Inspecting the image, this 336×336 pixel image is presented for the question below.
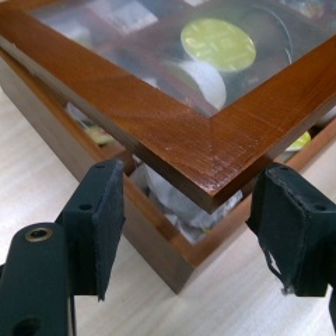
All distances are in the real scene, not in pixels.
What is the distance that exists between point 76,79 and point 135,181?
0.05 metres

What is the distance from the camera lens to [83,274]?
7.6 cm

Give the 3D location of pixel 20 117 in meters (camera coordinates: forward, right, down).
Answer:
(0.213, -0.104, -0.036)

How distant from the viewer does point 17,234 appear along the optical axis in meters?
0.07

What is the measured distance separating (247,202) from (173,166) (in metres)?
0.05

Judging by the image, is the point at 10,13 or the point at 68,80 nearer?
the point at 68,80

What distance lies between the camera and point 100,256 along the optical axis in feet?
0.25

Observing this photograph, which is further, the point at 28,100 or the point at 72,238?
the point at 28,100

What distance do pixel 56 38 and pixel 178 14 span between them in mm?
95

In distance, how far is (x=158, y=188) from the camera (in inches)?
5.93

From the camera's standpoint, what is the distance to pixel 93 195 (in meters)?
0.08

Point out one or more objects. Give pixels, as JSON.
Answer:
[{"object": "glass-lidded brown wooden box", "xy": [175, 132]}]

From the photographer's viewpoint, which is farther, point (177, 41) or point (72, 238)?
point (177, 41)

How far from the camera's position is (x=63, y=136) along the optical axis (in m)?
0.16

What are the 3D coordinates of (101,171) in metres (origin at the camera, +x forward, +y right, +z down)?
(0.094, -0.021, 0.001)

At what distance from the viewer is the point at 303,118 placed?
10.4 centimetres

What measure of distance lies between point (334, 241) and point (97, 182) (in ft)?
0.21

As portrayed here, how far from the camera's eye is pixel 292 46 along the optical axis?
0.21 m
